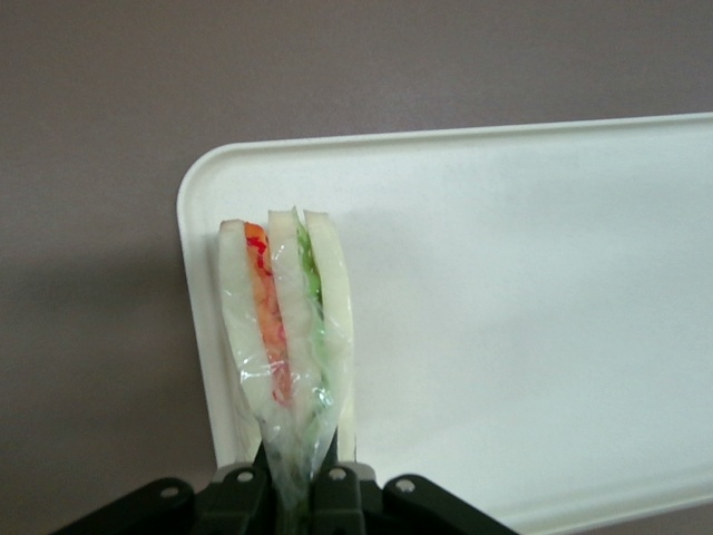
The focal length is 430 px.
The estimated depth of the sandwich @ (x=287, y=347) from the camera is 139 millimetres.
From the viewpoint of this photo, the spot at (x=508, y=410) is 280 millimetres away.
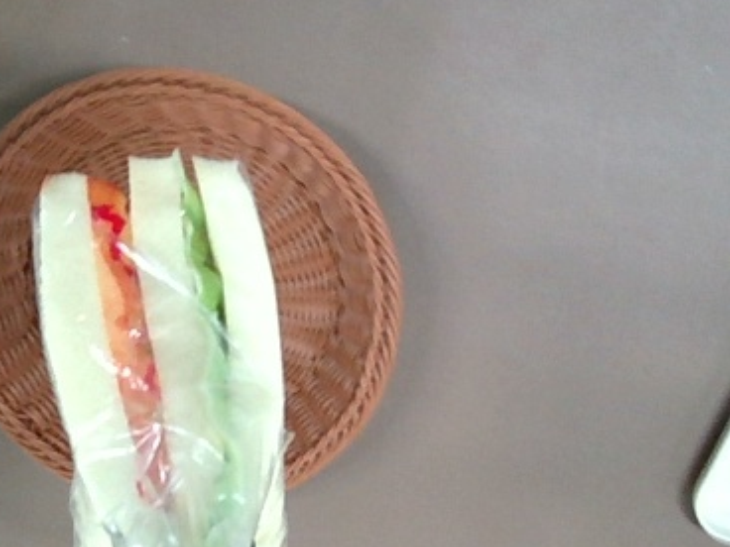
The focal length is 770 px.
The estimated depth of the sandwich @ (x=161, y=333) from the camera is 143 millimetres.
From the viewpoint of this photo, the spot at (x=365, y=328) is 493 millimetres away.
